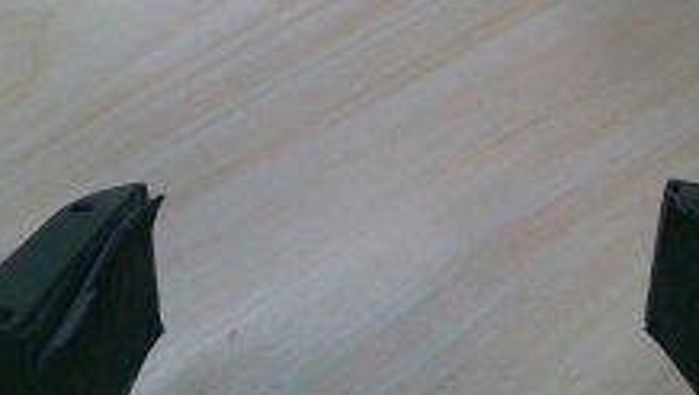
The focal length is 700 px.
* **the spot at (501, 293) depth (from camera) (inches):** 5.6
* **the spot at (312, 223) distance to camera (inches):** 5.8
* **distance camera to the spot at (418, 85) (inches):** 6.6
* **more distant of the spot at (646, 72) / the spot at (495, 374):** spot at (646, 72)
* **3D dist the spot at (501, 293) to the spot at (646, 72) (inches):** 3.0
* **depth at the spot at (367, 194) (inches):** 5.9
* **distance camera to the spot at (421, 300) (inches):** 5.5
